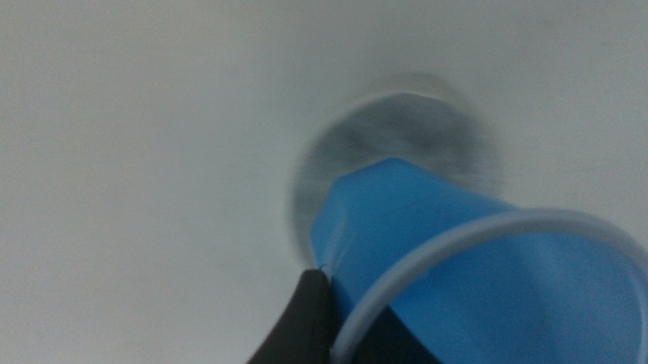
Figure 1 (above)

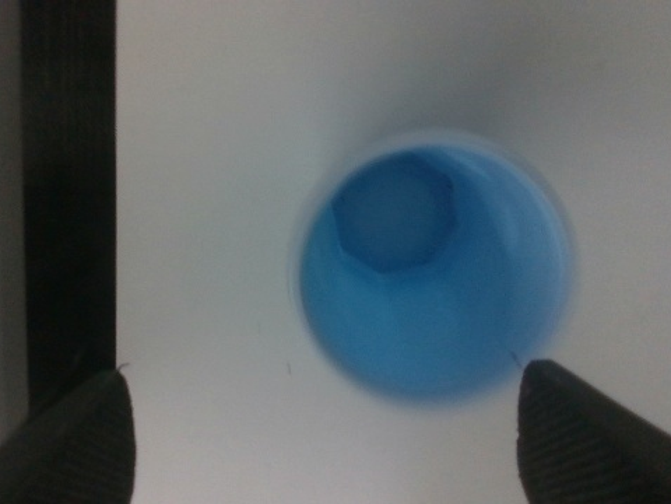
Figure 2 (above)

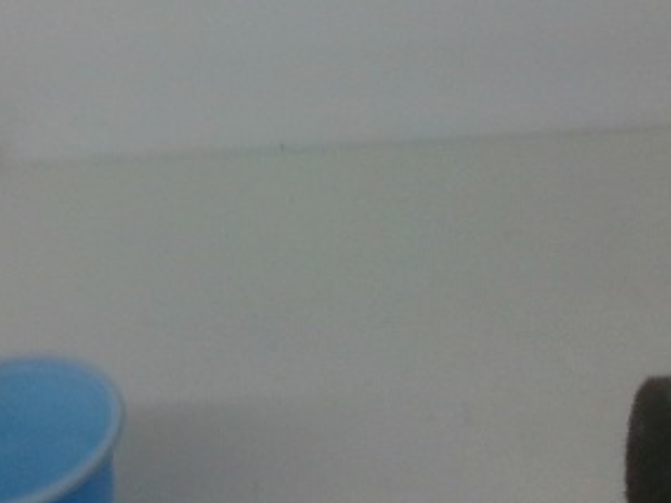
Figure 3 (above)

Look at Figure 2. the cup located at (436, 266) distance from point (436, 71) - 6.8 cm.
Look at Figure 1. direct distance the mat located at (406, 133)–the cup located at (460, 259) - 5.4 cm.
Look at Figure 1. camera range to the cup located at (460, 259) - 17.8 cm.
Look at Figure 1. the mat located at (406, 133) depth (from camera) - 19.8 cm.
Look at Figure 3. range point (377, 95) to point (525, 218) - 13.2 cm.
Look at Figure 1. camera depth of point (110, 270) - 19.4 cm.
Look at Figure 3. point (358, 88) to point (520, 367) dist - 24.7 cm.
